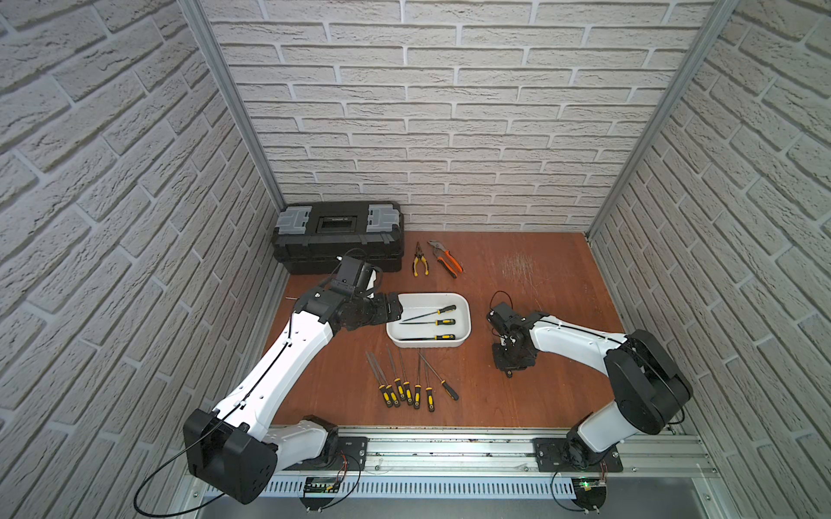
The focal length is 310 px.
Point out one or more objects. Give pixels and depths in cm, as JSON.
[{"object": "black handled round file", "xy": [453, 394], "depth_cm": 84.0}, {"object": "flat file", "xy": [384, 389], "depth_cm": 84.9}, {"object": "orange handled pliers", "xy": [440, 252], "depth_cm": 116.0}, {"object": "black plastic toolbox", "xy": [372, 232], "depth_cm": 100.1}, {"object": "yellow handled pliers", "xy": [418, 255], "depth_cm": 114.4}]
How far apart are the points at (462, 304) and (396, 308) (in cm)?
31.8
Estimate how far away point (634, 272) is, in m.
1.020
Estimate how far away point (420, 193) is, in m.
1.134
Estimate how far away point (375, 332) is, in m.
0.961
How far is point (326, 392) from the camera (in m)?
0.850
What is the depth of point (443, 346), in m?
0.923
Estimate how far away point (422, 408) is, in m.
0.830
